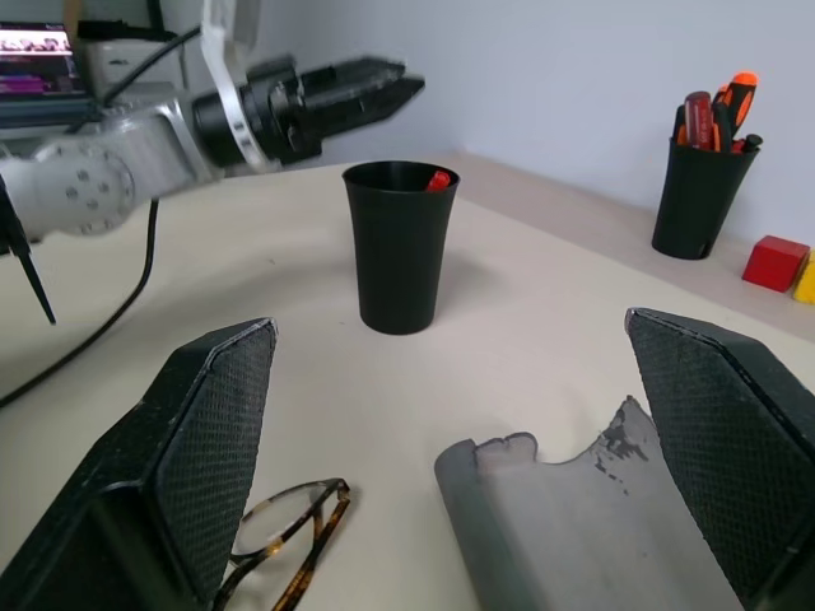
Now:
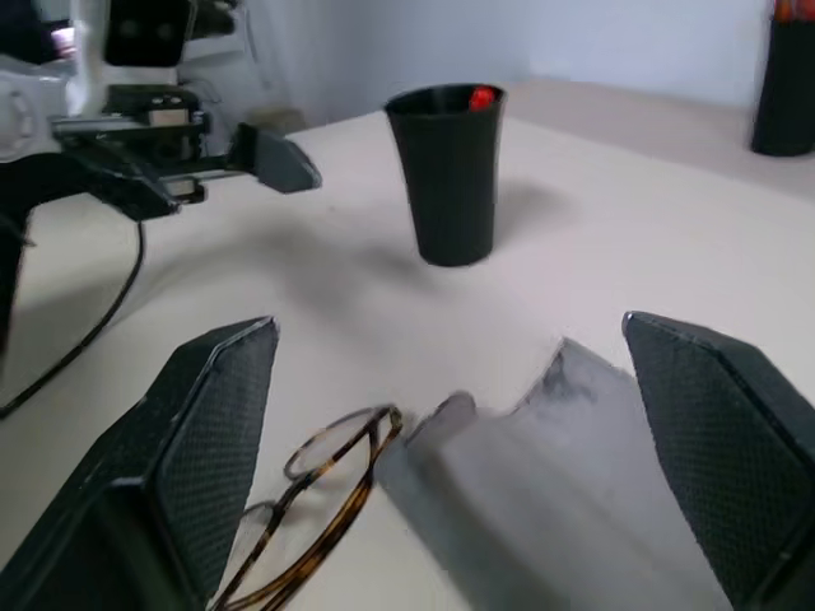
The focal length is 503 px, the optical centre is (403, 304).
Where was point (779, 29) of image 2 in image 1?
[678, 152]
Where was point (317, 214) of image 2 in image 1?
[256, 266]
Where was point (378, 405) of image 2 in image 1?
[325, 480]
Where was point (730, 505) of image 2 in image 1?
on the gripper
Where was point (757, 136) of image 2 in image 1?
[657, 237]
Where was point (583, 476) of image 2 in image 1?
[528, 558]
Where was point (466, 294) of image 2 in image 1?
[409, 364]
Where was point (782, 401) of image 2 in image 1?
on the gripper
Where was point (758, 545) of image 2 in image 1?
on the gripper
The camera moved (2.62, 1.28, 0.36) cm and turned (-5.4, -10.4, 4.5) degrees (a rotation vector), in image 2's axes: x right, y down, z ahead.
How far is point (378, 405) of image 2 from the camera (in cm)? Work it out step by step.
Match in image 1: (325, 480)
Lens distortion: small
Without the rotation = (325, 480) rotated by (5.4, 10.4, -4.5) degrees = (429, 429)
Shift in x = 429 - 378 = 51 px
Pixels from centre = 429 - 403 = 26 px
Depth = (focal length * move right - pixels from centre * move ahead) / shift = (503 * 2.62 - 26 * 0.36) / 51 = (1317.86 - 9.36) / 51 = 1308.5 / 51 = 25.7 cm
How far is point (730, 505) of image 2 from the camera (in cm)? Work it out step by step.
Match in image 1: it moves with the camera, so can't triangulate
Depth ≈ 6.8 cm
